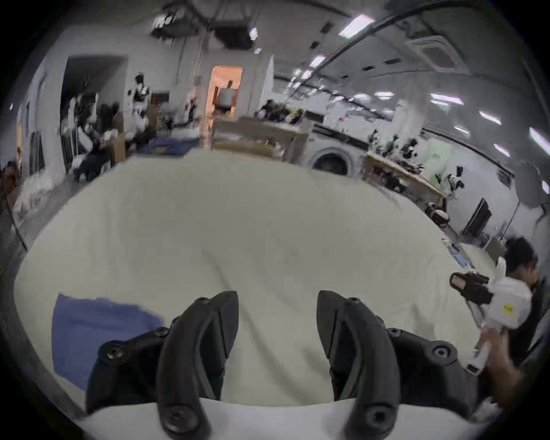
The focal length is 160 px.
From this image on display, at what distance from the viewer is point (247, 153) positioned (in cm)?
144.7

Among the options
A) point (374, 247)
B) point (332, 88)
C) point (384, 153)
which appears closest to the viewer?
point (374, 247)

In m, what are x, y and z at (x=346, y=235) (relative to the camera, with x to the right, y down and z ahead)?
(0.210, 0.045, 0.448)

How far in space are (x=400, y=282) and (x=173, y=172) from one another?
821mm

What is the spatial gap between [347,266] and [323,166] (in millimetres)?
1224

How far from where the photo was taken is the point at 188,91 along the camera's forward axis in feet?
12.06

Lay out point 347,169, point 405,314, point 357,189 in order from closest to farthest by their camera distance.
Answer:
point 405,314, point 357,189, point 347,169

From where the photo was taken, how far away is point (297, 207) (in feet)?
1.70

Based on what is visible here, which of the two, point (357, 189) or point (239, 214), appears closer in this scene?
point (239, 214)

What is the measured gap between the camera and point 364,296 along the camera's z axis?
0.29 meters

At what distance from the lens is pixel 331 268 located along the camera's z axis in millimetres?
336

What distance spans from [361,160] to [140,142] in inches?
140.09

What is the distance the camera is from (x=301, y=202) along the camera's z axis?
1.800ft

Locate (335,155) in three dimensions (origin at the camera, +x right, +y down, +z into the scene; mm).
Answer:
(533, -571, 1308)

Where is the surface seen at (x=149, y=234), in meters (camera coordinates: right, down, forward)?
(-0.276, 0.031, 0.289)

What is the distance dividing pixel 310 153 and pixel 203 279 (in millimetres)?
1310

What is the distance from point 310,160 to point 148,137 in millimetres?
3148

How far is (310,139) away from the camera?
1215 mm

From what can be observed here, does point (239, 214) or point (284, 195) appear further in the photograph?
point (284, 195)

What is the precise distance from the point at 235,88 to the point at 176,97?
2078 millimetres

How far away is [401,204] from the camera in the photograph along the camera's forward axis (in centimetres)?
85.2

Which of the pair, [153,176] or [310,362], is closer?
[310,362]

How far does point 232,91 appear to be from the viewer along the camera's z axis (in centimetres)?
453.1
